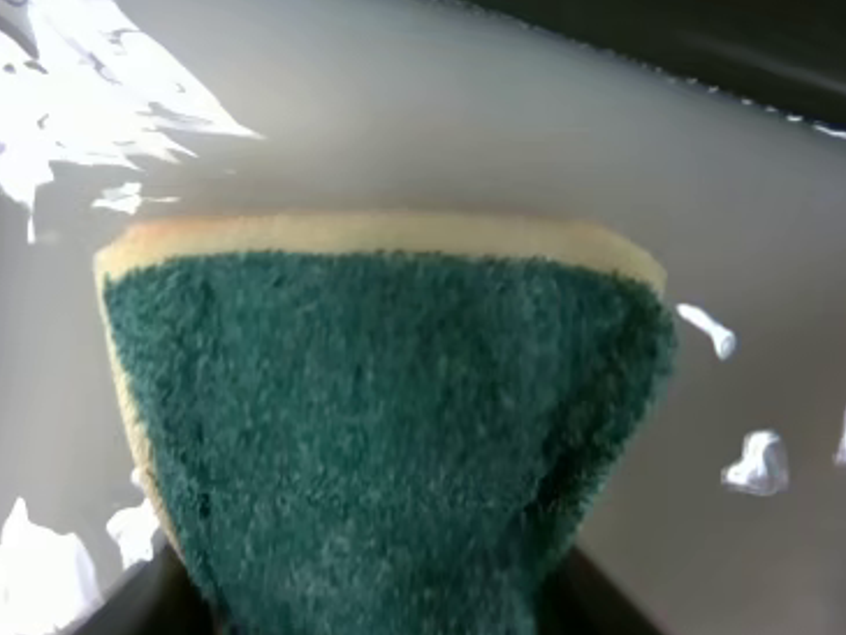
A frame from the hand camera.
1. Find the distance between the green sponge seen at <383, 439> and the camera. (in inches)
2.8
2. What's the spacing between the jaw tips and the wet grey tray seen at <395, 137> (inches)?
2.1
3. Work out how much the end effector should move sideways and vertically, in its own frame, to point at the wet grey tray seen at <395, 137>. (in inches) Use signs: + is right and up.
0.1, 2.0
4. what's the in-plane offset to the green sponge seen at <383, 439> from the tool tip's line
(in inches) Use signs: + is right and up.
0.1, 1.1
